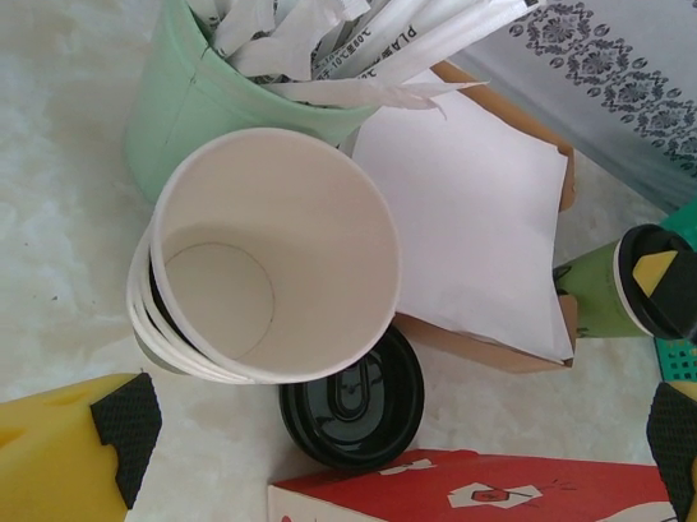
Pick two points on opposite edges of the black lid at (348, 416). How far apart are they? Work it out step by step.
Physical span ≈ 8.7 cm
Edge pixels: (298, 444), (422, 377)
Apparent span = √((422 − 298)² + (444 − 377)²) = 141 px
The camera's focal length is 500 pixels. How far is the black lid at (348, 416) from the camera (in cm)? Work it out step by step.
Distance from the camera = focal length × physical span / apparent span = 500 × 8.7 / 141 = 30.9 cm
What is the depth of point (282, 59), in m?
0.167
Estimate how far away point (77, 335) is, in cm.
25.9
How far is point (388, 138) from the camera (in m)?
0.358
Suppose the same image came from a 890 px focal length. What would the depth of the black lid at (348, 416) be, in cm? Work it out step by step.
Distance from the camera = focal length × physical span / apparent span = 890 × 8.7 / 141 = 54.9 cm
